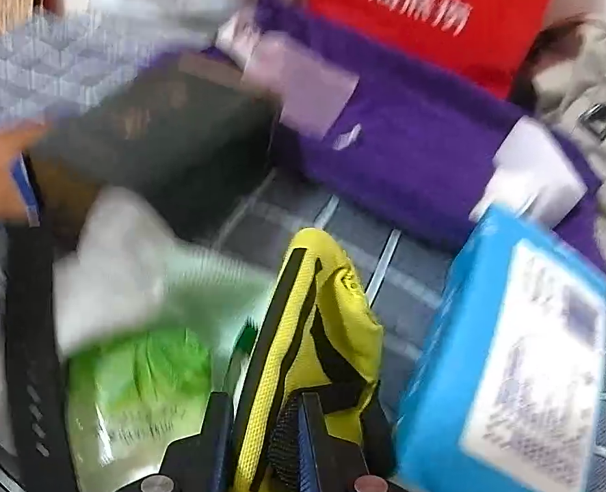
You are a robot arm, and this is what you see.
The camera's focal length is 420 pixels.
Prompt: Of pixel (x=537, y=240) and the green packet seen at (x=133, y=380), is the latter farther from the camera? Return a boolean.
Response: false

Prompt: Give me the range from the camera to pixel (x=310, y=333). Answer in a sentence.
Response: That's 5.0 inches.

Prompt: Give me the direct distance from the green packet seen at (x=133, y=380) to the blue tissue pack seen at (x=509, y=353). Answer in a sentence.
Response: It's about 5.6 inches.

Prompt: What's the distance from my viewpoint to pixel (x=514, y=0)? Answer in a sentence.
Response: Its depth is about 11.9 inches.

